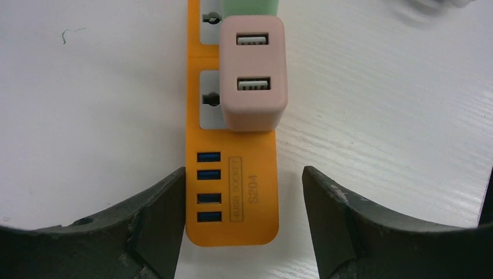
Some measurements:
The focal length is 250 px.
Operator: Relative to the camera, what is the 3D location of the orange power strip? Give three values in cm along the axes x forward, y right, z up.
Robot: (12.9, -0.9, -3.0)
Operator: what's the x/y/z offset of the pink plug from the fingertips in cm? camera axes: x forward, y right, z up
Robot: (-4.6, 0.3, 4.6)
